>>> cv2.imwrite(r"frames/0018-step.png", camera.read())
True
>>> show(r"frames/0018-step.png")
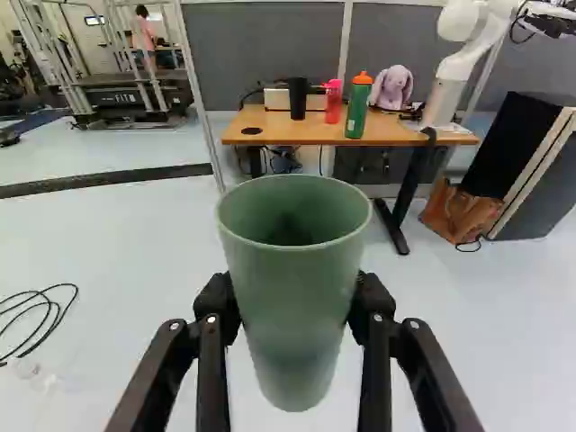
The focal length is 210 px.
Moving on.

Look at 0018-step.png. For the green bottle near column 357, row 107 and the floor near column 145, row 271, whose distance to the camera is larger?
The floor.
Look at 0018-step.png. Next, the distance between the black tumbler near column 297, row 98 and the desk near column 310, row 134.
0.220 m.
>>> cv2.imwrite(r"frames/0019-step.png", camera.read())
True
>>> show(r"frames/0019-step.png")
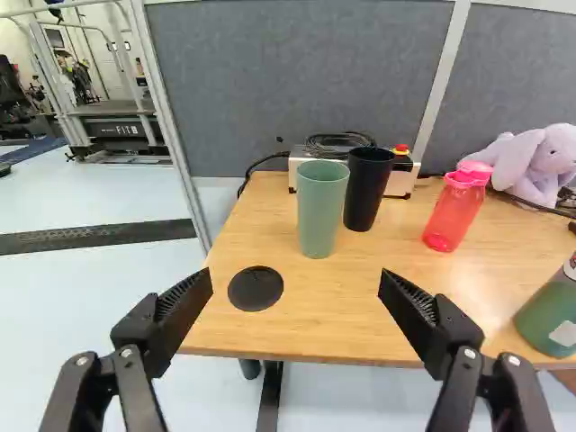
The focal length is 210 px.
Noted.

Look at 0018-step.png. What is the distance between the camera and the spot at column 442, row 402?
0.082 m.
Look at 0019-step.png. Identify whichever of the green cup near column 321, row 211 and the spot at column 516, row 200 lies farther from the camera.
The spot at column 516, row 200.
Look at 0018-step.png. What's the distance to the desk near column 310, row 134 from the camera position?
0.908 m.
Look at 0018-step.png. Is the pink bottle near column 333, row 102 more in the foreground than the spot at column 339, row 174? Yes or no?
Yes.
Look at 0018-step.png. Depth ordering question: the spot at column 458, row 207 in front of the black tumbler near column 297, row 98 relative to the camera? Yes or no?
No.
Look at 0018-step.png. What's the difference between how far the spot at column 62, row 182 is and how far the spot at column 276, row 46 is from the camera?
0.798 m.
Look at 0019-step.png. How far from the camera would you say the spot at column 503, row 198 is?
0.612 m.
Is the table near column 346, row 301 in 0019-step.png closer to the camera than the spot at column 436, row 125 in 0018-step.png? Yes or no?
Yes.
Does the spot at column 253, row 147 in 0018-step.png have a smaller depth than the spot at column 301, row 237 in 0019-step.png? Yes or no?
No.
